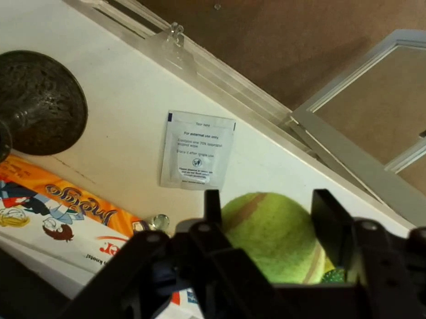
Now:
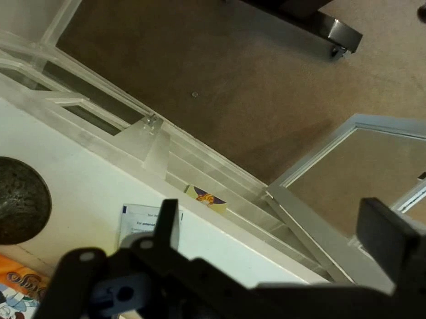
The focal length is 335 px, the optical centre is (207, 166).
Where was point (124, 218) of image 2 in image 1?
[170, 127]
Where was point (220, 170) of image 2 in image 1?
[243, 93]
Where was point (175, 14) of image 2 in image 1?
out of view
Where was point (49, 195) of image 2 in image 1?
[85, 99]
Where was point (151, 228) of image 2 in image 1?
[200, 140]
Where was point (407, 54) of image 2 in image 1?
out of view
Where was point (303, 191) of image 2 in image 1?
[332, 116]
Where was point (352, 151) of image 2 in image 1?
[390, 72]
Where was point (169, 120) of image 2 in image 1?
[189, 37]
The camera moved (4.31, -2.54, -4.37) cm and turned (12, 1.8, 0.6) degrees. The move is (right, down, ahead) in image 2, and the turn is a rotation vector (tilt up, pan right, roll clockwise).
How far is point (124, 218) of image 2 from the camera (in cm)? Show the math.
Same point in image 1: (170, 127)
Lens distortion: small
Without the rotation = (170, 127) rotated by (-12, -1.8, -0.6) degrees = (159, 198)
Disparity in x = 159 - 124 = 35 px
Pixels from centre = 159 - 207 = -48 px
Depth = (focal length * move right - pixels from centre * move ahead) / disparity = (335 * 4.31 - (-48) * (-4.37)) / 35 = (1443.85 - 209.76) / 35 = 1234.09 / 35 = 35.3 cm
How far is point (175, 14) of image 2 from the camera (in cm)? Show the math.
Same point in image 1: out of view, so can't triangulate
Depth: about 129.3 cm
